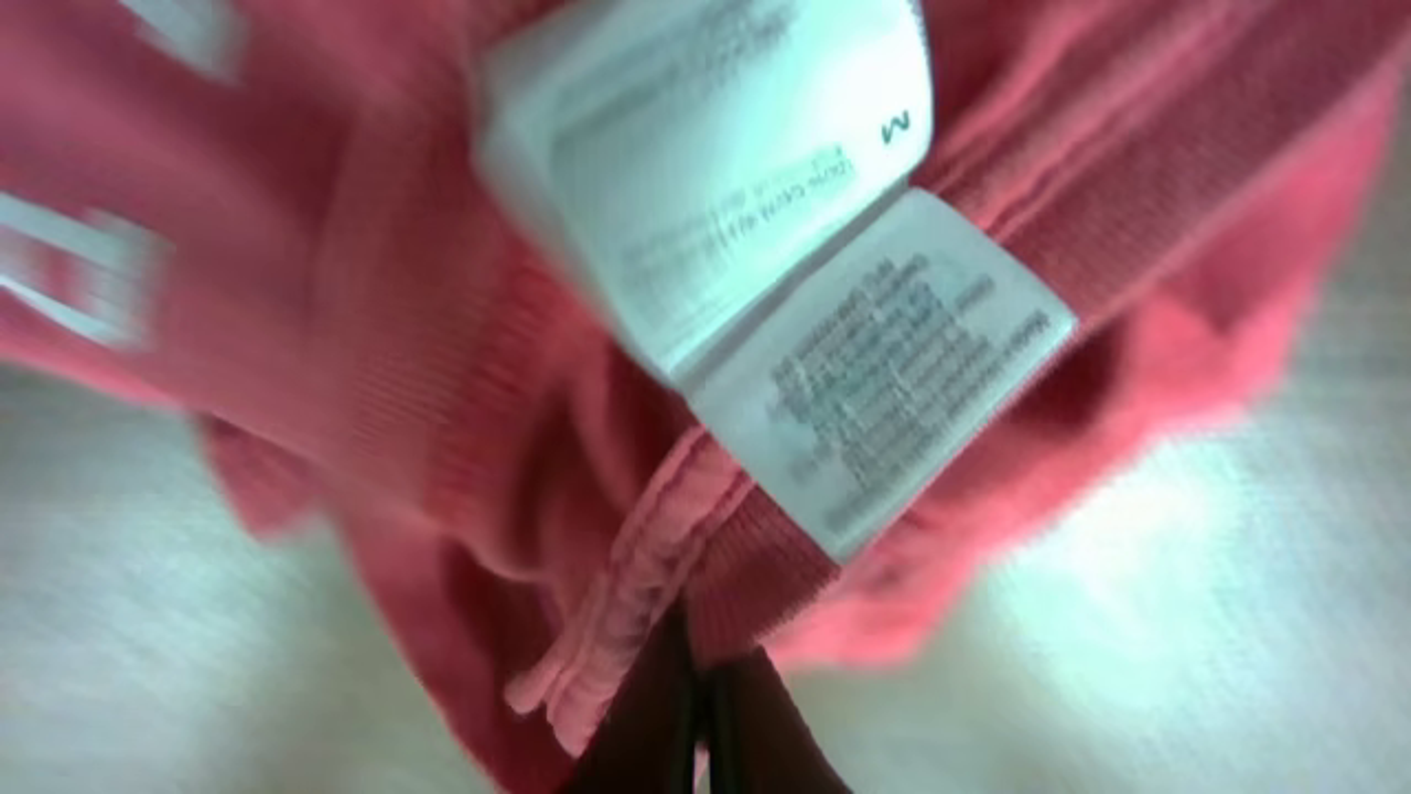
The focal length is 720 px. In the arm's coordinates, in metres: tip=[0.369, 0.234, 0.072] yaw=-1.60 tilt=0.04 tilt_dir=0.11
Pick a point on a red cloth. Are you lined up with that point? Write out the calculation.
Red cloth: pixel (320, 342)
Where the gripper would land: (703, 416)
Offset right in the picture ≈ -0.078 m
Offset up in the picture ≈ 0.024 m
Picture right, in the arm's axes = (cos(yaw), sin(yaw)) = (cos(-1.60), sin(-1.60)) = (-0.029, -1.000)
Picture up, in the arm's axes = (-sin(yaw), cos(yaw)) = (1.000, -0.029)
Move = offset right × picture right + offset up × picture up = -0.078 × (-0.029, -1.000) + 0.024 × (1.000, -0.029) = (0.026, 0.077) m
Goal = tip + move = (0.369, 0.234) + (0.026, 0.077) = (0.395, 0.311) m
Distance to move = √(0.026² + 0.077²) = 0.081 m
Lined up (within 0.02 m)? 0.081 ≥ 0.02, so no
